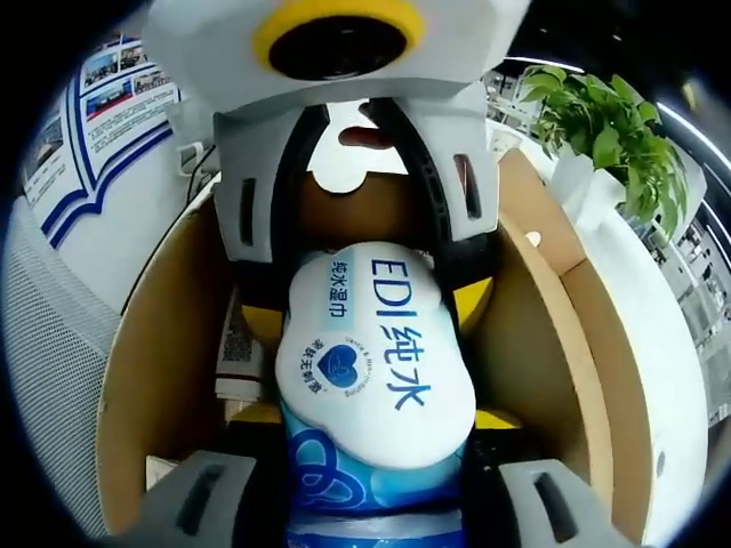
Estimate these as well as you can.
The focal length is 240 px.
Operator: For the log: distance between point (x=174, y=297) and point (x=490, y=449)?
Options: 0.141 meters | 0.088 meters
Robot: 0.141 meters
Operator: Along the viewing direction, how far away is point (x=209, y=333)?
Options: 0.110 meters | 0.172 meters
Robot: 0.110 meters
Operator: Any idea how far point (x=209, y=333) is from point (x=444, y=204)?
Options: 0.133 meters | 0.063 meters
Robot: 0.133 meters
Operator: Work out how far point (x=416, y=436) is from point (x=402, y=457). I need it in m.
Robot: 0.008 meters
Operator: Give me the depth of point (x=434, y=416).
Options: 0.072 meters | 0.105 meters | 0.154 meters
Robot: 0.072 meters
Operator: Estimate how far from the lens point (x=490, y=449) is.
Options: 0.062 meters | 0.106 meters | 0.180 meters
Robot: 0.062 meters
